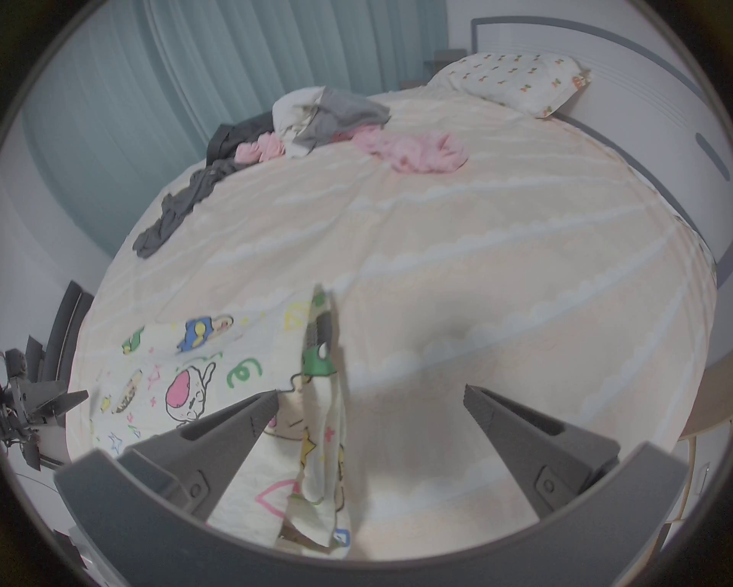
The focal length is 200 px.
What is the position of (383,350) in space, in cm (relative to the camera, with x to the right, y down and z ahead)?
(1.1, 3.6, 12.3)

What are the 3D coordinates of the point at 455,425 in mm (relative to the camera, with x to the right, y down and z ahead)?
(51, 74, 93)

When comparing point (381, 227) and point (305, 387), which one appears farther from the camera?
point (381, 227)

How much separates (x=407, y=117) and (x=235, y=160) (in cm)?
42.2

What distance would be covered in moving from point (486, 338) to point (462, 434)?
0.061 metres

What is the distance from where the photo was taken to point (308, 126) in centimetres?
32.5

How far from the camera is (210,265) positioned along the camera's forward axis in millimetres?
198

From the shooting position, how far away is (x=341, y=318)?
139mm

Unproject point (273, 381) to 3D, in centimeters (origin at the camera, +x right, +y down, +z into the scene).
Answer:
(-4.6, 4.4, 8.9)

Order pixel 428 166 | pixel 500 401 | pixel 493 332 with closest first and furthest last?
pixel 500 401, pixel 493 332, pixel 428 166

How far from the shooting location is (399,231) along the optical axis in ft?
0.552

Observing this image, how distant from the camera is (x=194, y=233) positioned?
0.885ft

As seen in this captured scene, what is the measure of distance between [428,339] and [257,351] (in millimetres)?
102

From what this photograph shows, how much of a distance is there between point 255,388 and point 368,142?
38.1cm

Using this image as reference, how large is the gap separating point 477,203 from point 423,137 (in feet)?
0.555

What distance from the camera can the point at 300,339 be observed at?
0.105 metres

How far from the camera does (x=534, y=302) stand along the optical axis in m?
0.118

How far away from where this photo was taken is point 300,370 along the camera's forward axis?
94mm

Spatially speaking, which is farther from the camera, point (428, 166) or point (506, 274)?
point (428, 166)

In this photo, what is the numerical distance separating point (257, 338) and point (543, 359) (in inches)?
7.08

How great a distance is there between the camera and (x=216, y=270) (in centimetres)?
19.1

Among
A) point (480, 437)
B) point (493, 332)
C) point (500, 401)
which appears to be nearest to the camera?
point (500, 401)
